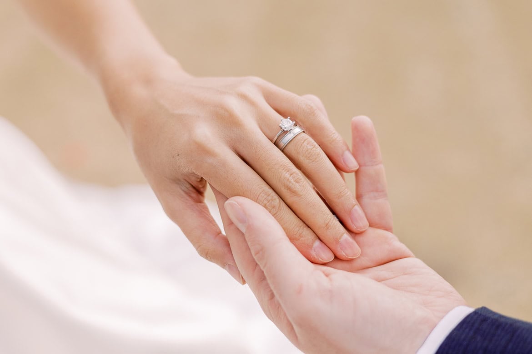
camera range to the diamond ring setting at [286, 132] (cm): 44.0
